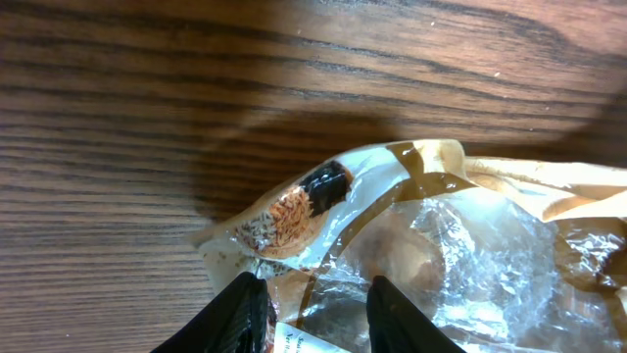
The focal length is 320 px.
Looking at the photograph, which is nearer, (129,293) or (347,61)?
(347,61)

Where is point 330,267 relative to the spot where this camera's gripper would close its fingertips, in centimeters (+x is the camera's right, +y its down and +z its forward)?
(0.6, -0.7, 0.1)

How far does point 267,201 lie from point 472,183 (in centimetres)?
6.2

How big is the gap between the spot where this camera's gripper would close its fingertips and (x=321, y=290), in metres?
0.004

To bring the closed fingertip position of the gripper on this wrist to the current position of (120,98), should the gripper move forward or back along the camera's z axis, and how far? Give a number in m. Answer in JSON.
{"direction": "back", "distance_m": 0.019}

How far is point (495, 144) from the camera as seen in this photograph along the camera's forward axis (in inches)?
3.95

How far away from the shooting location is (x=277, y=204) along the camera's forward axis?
8.6 cm

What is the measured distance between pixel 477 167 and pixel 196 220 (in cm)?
8.8

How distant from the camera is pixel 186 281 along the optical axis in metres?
0.113

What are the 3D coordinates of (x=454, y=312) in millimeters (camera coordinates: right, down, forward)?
(47, 46, 108)

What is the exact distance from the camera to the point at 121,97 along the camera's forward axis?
76 mm

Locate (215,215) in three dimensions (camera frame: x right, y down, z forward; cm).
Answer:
(-3.1, 1.2, 9.9)

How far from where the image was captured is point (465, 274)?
0.105 m

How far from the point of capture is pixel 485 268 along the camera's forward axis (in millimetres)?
106

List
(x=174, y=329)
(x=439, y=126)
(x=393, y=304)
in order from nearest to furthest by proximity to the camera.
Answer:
(x=393, y=304) → (x=439, y=126) → (x=174, y=329)

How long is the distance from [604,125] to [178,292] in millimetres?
156

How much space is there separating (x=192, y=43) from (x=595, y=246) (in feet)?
0.453

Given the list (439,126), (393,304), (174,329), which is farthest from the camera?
(174,329)

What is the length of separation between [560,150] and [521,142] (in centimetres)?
1.7

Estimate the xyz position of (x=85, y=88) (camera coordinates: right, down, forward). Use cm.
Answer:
(-5.4, -2.1, 7.4)

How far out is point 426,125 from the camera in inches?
3.66

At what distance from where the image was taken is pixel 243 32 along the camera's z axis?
0.238 feet

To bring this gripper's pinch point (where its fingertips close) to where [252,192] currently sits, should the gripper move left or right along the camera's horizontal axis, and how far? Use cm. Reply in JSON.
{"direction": "left", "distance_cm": 1.8}

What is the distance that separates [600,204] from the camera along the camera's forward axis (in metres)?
0.103

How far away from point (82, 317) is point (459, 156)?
14.1 centimetres

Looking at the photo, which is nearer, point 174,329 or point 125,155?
point 125,155

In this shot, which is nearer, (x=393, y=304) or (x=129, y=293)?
(x=393, y=304)
